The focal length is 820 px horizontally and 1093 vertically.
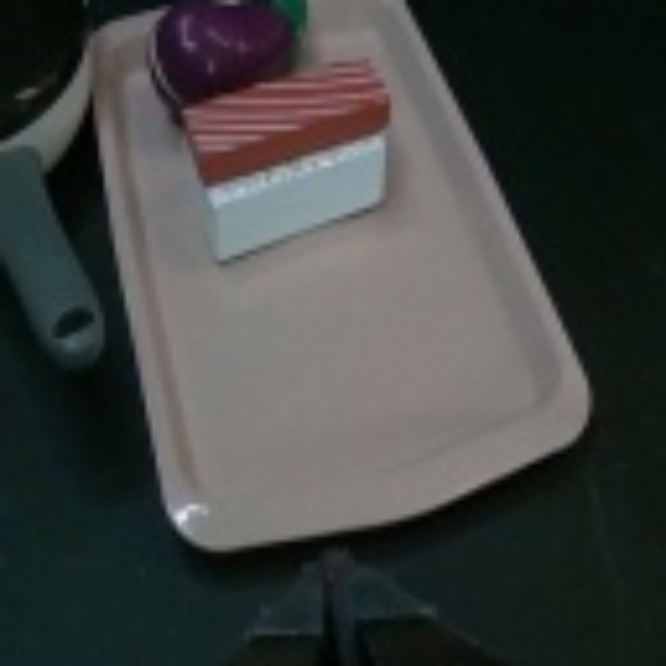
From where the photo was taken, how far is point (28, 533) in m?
0.24

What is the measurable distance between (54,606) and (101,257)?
0.366 ft

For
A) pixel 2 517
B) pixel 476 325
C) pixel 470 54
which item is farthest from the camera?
pixel 470 54

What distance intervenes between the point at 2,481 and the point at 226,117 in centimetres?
12.3

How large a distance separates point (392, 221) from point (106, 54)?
138mm

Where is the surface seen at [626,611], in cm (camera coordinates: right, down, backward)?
(8.9, 6.3, -24.2)

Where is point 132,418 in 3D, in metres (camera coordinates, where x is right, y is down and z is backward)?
(-0.067, 0.022, -0.271)

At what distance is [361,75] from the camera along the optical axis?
1.025ft

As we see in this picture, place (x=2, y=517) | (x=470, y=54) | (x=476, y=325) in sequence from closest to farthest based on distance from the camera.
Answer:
(x=2, y=517)
(x=476, y=325)
(x=470, y=54)

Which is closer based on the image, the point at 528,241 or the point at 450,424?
the point at 450,424

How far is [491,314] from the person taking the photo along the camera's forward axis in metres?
0.30

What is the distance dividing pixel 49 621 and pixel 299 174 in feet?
0.48

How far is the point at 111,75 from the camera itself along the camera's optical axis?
0.36 m

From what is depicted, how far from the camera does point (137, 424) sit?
0.885 feet

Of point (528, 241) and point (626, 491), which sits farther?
point (528, 241)

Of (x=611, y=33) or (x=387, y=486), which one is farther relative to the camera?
(x=611, y=33)

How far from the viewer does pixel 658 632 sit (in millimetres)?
239

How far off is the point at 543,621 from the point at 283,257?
0.14m

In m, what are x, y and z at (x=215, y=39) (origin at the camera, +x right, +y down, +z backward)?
(-0.046, -0.086, -0.333)

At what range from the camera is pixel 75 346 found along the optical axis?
24.0 centimetres

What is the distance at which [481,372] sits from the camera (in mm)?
287

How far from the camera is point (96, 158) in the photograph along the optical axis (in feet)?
1.10

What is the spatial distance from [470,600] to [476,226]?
0.402ft
